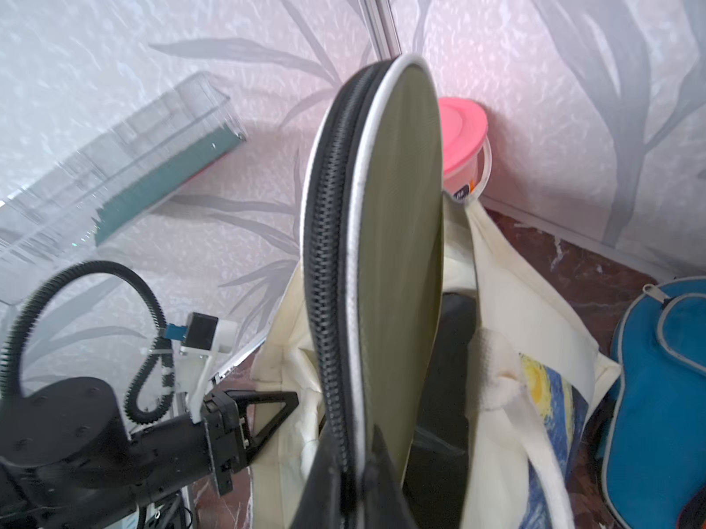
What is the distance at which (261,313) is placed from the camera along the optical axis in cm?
69.7

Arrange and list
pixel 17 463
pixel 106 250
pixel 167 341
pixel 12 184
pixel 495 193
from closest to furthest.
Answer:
1. pixel 17 463
2. pixel 167 341
3. pixel 12 184
4. pixel 106 250
5. pixel 495 193

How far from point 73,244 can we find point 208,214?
19.0 centimetres

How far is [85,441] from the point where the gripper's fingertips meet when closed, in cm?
18.9

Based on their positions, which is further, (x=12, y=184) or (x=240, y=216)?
(x=240, y=216)

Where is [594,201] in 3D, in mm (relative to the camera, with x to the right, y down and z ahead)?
(352, -85, 438)

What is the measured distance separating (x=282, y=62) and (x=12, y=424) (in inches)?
20.02

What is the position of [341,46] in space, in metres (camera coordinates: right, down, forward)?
(-0.020, -0.354, 0.518)

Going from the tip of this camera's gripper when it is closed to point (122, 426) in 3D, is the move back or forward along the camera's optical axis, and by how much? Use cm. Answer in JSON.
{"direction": "forward", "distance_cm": 11.4}

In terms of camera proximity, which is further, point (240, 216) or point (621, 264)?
point (240, 216)

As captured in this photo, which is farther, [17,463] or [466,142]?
[466,142]

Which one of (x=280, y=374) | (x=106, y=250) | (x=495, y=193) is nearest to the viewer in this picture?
(x=280, y=374)

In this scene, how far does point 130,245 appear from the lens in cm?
48.7

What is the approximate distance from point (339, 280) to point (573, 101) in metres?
0.457

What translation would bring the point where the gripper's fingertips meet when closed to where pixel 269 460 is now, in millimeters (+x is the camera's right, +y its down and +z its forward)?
(-86, 137, 208)

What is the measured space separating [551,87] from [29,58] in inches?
24.93

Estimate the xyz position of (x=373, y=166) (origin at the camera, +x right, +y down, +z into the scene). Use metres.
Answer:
(0.005, -0.024, 0.079)

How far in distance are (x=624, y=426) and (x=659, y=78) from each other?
1.074ft

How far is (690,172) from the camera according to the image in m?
0.329

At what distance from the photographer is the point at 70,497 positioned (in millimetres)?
182

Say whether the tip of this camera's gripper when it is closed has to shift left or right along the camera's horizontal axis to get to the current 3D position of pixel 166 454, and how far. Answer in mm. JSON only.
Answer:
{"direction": "left", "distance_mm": 150}

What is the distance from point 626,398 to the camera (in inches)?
12.33

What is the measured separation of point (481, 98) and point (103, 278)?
2.208ft

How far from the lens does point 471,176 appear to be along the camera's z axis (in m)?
0.455

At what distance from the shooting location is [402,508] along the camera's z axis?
6.2 centimetres

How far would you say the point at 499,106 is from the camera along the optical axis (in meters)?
0.460

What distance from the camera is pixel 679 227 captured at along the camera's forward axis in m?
0.370
